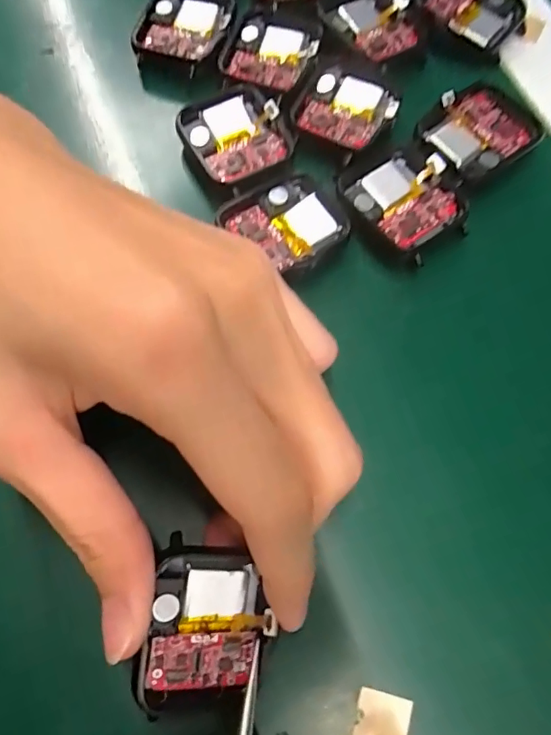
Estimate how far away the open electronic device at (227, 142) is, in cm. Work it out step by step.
Endpoints: (185, 149), (278, 106)
Physical size ≈ 4.0 cm
Apparent size = √((278 - 185)² + (149 - 106)²) = 102 px
Focal length ≈ 500 px
Depth = focal length × physical size / apparent size = 500 × 4.0 / 102 = 19.6 cm
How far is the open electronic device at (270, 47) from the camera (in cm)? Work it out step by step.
Endpoints: (229, 37), (312, 61)
Physical size ≈ 3.6 cm
Apparent size = √((312 - 229)² + (61 - 37)²) = 86 px
Depth = focal length × physical size / apparent size = 500 × 3.6 / 86 = 20.9 cm
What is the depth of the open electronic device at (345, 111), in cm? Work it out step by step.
Endpoints: (304, 85), (394, 122)
Physical size ≈ 3.8 cm
Apparent size = √((394 - 304)² + (122 - 85)²) = 97 px
Depth = focal length × physical size / apparent size = 500 × 3.8 / 97 = 19.6 cm
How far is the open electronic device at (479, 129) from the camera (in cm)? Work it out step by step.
Endpoints: (442, 93), (520, 159)
Physical size ≈ 4.0 cm
Apparent size = √((520 - 442)² + (159 - 93)²) = 102 px
Depth = focal length × physical size / apparent size = 500 × 4.0 / 102 = 19.6 cm
